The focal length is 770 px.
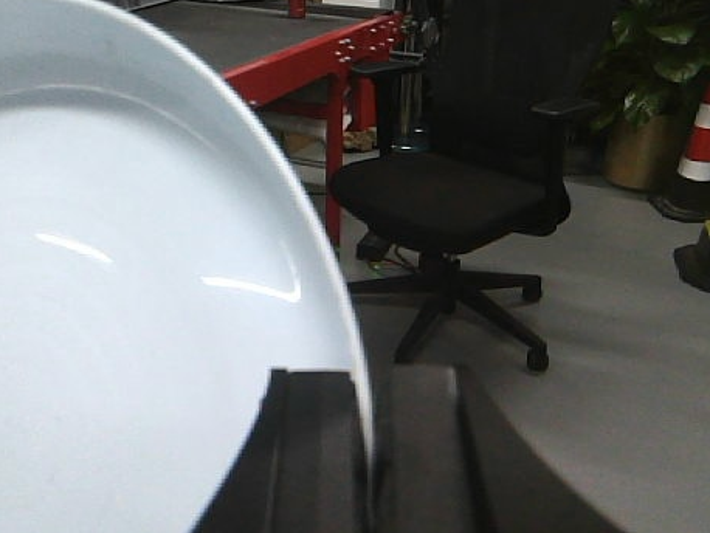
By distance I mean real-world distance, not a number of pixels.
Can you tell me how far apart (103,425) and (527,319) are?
2.138 m

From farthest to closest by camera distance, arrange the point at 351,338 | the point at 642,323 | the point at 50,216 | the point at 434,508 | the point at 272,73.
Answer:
the point at 642,323 > the point at 272,73 > the point at 50,216 > the point at 351,338 > the point at 434,508

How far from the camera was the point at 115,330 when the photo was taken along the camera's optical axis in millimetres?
167

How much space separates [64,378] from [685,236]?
283.4 cm

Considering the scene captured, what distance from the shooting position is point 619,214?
290.2 centimetres

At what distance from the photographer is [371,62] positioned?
2087 mm

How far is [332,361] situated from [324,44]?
194.5cm

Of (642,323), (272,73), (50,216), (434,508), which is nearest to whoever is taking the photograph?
(434,508)

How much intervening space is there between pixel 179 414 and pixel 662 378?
200.1 centimetres

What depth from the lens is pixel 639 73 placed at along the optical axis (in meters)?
2.916

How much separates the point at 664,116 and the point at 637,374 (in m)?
1.341

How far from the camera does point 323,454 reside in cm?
9.6

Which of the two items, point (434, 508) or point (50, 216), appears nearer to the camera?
point (434, 508)

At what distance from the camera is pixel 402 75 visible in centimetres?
206.0

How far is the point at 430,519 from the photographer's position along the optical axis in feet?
0.295

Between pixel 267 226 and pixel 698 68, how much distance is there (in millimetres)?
2817

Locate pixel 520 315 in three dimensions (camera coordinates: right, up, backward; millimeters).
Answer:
(470, -138, -2257)

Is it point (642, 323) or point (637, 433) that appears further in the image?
point (642, 323)

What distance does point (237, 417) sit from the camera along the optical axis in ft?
0.517

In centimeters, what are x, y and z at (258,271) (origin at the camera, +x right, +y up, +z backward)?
(-1.9, -0.1, -15.9)

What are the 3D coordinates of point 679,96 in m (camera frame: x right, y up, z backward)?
(1.201, 0.629, -2.878)

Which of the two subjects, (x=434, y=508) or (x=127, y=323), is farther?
(x=127, y=323)

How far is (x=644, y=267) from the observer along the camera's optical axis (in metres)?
2.522
